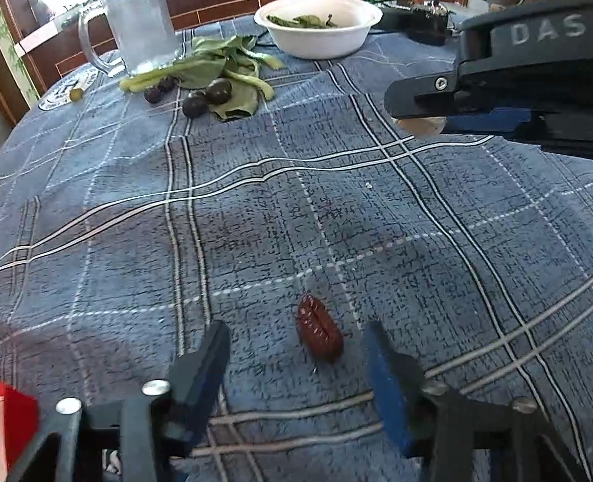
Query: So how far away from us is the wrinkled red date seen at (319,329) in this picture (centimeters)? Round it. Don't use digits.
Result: Thirteen centimetres.
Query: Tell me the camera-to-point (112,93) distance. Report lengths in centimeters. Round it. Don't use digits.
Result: Thirty-four centimetres.
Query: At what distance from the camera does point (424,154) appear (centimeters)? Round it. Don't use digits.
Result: Twenty-one centimetres.
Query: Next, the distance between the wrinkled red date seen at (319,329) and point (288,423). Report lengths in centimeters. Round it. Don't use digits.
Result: Four centimetres.
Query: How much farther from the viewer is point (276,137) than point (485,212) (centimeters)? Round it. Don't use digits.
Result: Five centimetres.
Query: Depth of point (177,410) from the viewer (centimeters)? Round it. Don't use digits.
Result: Seven centimetres.
